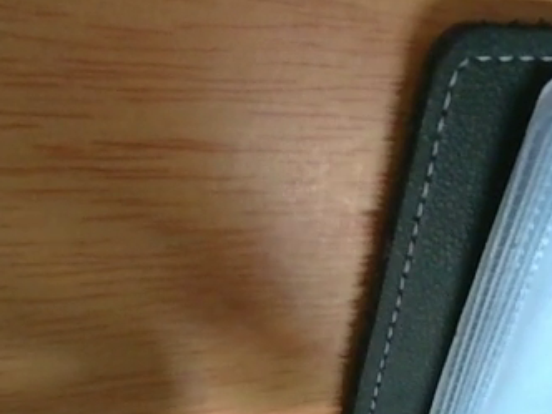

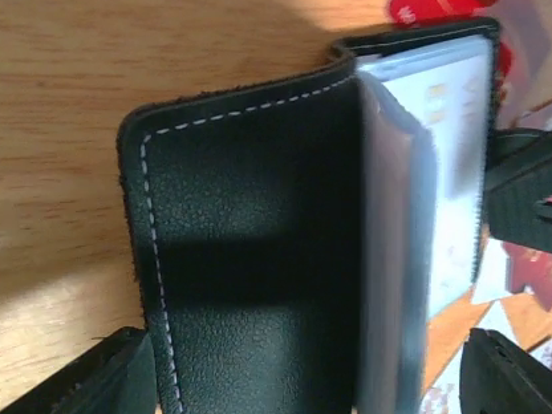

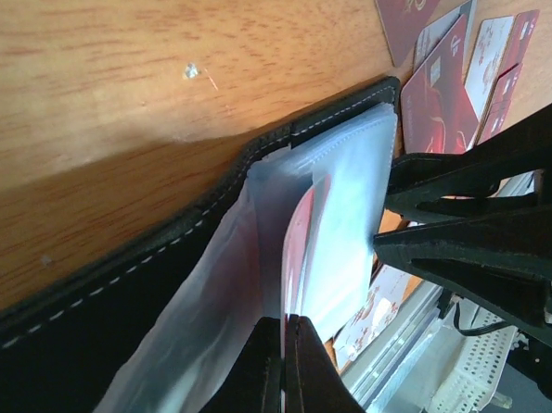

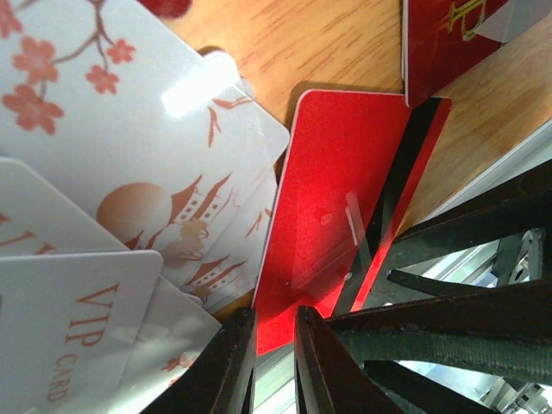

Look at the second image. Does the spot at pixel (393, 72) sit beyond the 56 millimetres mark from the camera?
Yes
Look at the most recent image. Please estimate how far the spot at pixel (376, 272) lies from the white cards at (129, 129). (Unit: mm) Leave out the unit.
100
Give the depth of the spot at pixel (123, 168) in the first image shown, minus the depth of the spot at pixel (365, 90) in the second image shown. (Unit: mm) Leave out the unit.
-34
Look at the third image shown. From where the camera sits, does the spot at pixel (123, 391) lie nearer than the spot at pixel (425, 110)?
Yes
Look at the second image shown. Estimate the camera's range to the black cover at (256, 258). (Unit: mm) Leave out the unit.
102
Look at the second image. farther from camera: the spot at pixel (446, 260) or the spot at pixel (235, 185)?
spot at pixel (446, 260)
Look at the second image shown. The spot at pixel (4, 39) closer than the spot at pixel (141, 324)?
Yes
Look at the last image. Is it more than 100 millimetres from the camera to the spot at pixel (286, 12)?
No
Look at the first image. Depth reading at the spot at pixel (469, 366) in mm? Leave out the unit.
95
